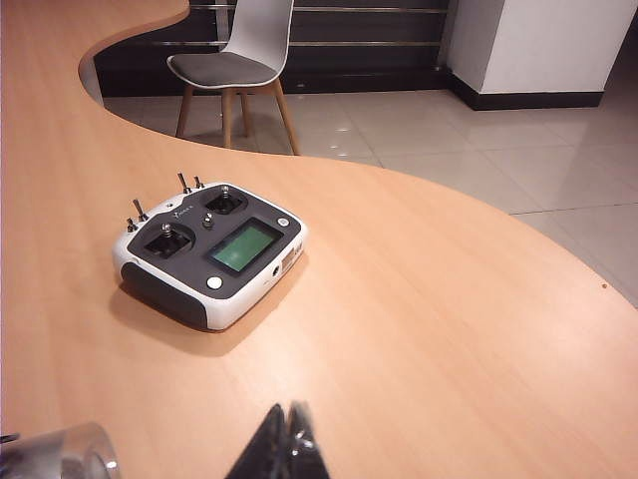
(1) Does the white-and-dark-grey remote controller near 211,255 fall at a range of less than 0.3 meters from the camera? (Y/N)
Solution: N
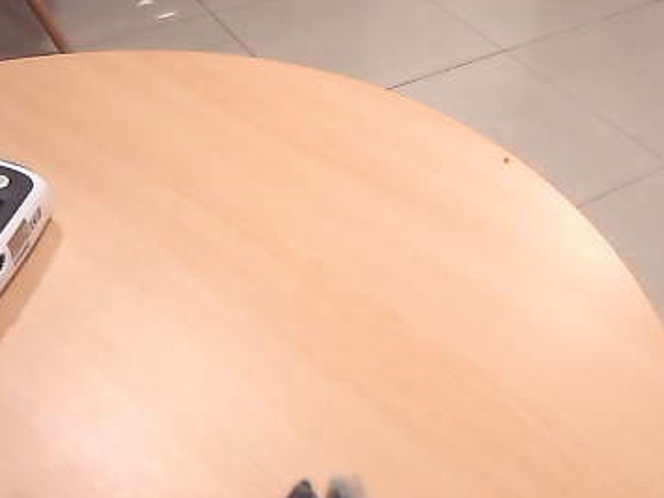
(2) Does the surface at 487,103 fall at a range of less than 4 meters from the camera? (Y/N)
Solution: Y
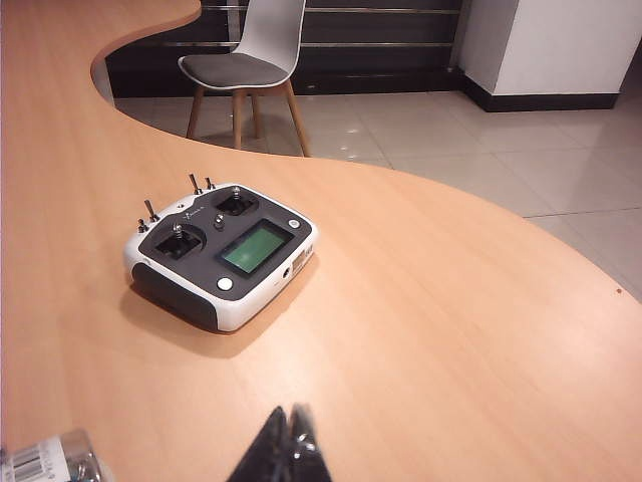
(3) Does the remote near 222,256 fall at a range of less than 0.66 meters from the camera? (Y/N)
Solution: Y
